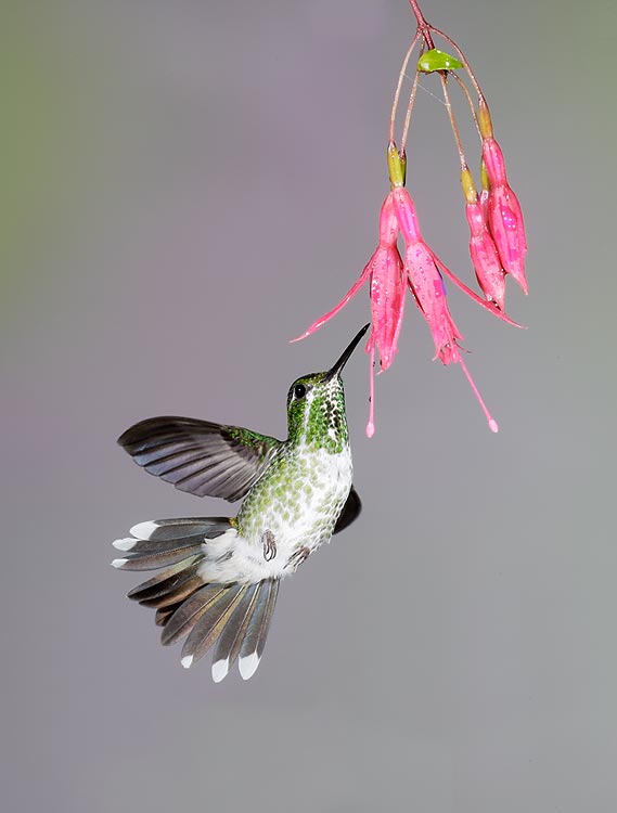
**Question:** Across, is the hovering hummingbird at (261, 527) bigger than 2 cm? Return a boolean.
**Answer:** true

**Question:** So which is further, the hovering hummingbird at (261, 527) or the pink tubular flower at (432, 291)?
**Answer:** Looks like the hovering hummingbird.

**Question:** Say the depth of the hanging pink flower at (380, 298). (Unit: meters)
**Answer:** Close to 0.313 m.

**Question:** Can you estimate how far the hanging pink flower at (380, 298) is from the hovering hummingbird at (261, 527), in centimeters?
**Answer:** Estimated: 7.6 cm.

